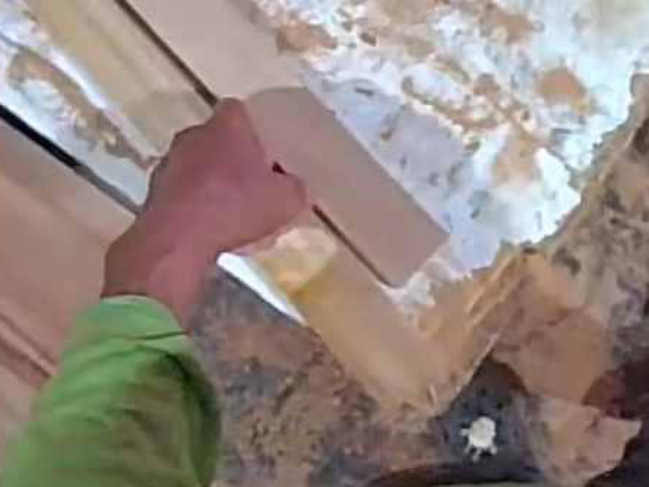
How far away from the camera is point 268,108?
0.661 metres

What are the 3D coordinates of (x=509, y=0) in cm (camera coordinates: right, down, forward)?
(12.6, -16.5, 65.3)

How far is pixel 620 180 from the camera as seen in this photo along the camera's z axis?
1.418m

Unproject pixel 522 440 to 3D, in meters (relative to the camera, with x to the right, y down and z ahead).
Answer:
(0.281, 0.274, 1.405)

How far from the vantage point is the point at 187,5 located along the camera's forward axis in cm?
68.1

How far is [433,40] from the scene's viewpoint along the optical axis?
65.9 centimetres

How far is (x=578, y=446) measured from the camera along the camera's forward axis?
56.11 inches

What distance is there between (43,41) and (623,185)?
0.954 metres

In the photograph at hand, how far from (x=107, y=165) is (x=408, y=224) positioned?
216mm

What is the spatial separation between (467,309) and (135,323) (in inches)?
10.04

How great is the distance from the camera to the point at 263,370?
4.908 feet

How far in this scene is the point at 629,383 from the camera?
4.664 feet

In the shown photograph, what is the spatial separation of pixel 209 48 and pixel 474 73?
180 millimetres

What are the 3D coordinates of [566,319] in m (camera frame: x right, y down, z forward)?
(0.350, 0.107, 1.417)

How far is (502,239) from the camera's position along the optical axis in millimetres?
645

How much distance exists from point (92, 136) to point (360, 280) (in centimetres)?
21.5

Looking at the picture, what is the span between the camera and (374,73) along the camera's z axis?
2.183 feet
